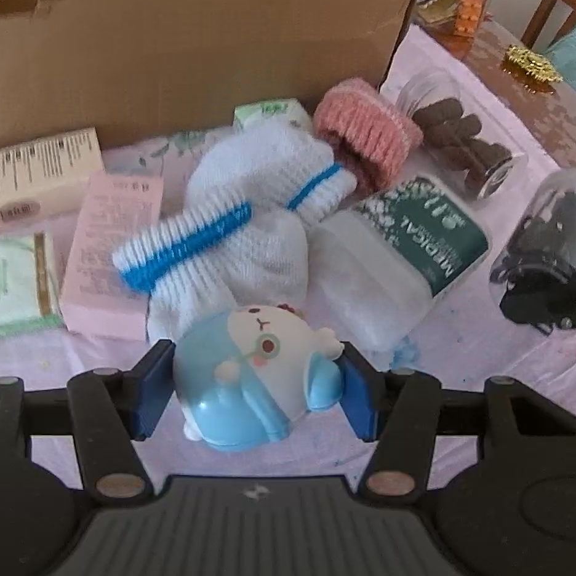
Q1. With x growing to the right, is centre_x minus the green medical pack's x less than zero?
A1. yes

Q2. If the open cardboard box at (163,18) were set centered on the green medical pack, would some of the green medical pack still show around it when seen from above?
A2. no

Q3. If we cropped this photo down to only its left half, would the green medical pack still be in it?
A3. no

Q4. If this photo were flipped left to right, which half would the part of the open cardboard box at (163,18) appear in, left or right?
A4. right

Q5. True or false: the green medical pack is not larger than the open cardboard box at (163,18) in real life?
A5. true

